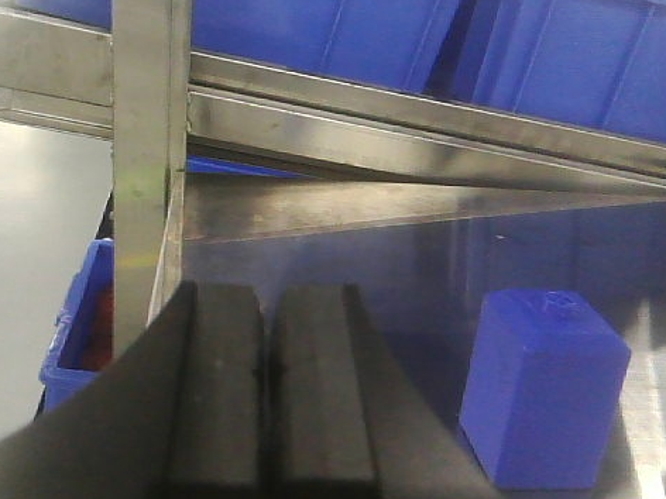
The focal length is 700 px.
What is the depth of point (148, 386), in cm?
8.4
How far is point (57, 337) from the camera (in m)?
0.854
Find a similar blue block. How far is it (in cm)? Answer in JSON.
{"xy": [548, 361], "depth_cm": 27.9}
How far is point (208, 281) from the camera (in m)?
0.434
